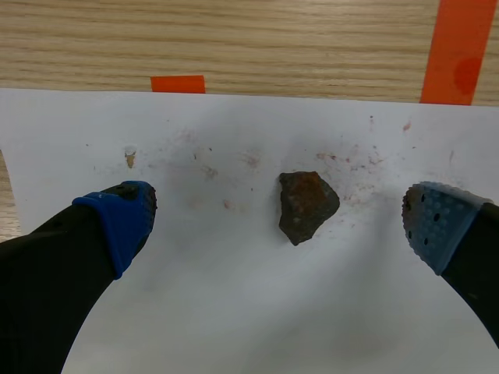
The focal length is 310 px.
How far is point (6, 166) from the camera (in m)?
0.124
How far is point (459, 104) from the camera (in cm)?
11.8
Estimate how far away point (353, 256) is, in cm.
13.8
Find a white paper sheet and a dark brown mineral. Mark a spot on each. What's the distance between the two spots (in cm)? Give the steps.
White paper sheet: at (219, 298), depth ≈ 14.5 cm
Dark brown mineral: at (309, 202), depth ≈ 11.3 cm
Difference in the image plane ≈ 5.9 cm
Depth difference = 14.5 - 11.3 = 3.2 cm
Straight-line distance = √(difference in the image plane² + depth difference²) = √(5.9² + 3.2²) = 6.7 cm
